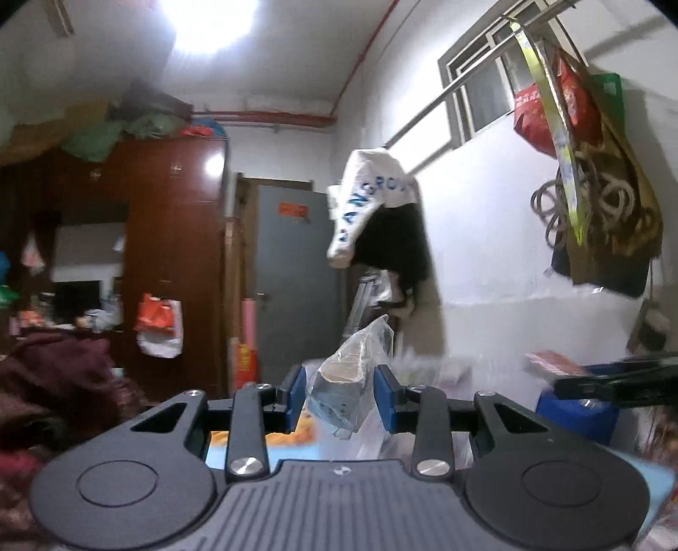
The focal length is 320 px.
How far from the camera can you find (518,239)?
930 mm

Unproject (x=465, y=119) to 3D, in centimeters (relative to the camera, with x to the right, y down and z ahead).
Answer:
(60.2, -85.7, 123.0)

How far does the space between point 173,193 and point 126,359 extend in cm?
135.8

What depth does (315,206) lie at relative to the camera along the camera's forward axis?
2847 mm

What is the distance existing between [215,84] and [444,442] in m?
3.448

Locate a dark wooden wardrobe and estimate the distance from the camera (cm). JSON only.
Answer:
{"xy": [170, 254], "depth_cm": 215.5}

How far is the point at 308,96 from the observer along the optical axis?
277.4 centimetres

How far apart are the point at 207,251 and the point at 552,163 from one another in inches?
88.27

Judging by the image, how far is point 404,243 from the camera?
1.447 m

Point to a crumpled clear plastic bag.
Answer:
(352, 382)

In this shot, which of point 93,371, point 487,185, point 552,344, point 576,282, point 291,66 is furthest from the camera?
point 291,66

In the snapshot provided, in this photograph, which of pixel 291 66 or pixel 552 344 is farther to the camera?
pixel 291 66

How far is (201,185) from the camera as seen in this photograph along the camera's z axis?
2.226 meters

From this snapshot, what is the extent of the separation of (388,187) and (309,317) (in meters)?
1.588

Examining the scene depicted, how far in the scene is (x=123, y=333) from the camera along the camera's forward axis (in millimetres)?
2020

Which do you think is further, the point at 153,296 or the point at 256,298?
the point at 256,298

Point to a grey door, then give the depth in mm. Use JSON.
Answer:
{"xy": [297, 276], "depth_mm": 2792}

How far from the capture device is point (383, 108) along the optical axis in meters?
1.881

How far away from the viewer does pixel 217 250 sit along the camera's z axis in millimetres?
2271

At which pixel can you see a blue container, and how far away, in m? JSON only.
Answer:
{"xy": [572, 411], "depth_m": 0.560}

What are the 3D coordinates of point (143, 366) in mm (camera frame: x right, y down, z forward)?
(-1497, 507, 2060)
